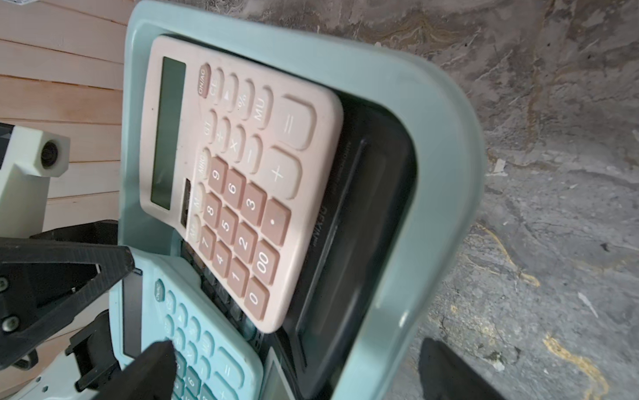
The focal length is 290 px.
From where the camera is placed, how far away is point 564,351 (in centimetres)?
18.7

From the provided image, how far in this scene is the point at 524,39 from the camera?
0.578 ft

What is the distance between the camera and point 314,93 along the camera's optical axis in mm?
96

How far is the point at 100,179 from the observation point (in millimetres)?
565

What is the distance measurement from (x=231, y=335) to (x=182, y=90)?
120 mm

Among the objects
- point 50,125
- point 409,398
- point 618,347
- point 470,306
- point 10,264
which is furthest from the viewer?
point 50,125

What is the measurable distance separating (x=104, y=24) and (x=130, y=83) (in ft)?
1.656

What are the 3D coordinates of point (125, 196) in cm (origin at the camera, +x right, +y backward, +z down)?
(-12.5, -17.9, -0.2)

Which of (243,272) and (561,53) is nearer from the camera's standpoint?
(243,272)

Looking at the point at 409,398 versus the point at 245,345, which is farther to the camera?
the point at 409,398

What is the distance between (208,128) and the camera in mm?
137

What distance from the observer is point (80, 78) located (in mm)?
498

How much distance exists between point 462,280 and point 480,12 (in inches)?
6.46

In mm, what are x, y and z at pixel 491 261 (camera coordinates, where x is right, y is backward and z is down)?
(112, -203, 37)

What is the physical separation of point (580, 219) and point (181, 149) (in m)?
0.224

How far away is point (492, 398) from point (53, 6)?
70.3cm

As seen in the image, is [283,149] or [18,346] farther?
[18,346]

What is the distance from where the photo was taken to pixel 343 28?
0.244 meters

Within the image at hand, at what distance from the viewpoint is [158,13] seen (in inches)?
5.76

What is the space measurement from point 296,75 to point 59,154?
0.656 ft

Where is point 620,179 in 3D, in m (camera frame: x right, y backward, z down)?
(0.154, -0.163, -0.010)

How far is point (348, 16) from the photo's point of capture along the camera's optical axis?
240 mm

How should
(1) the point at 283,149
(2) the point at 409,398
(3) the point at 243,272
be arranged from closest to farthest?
(1) the point at 283,149 → (3) the point at 243,272 → (2) the point at 409,398
